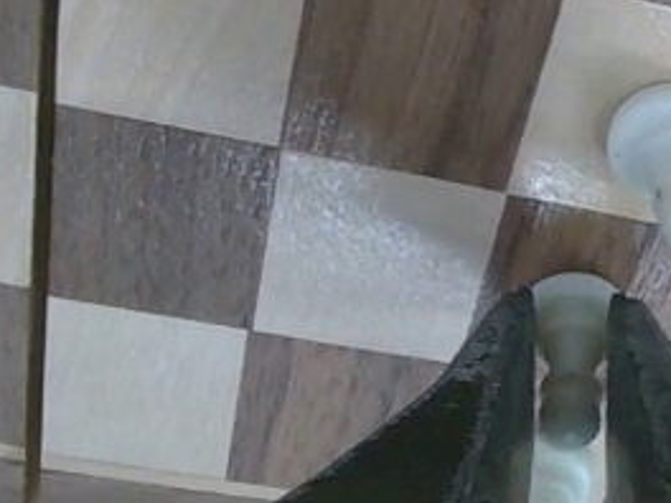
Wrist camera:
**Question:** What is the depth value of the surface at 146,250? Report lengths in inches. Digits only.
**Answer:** 6.2

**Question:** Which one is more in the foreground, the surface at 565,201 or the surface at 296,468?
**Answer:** surface at 565,201

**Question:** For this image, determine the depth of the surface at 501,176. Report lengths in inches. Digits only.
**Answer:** 5.6

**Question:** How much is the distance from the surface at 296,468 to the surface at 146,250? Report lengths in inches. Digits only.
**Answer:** 1.8

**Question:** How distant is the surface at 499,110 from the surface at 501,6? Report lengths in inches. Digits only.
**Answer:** 0.6

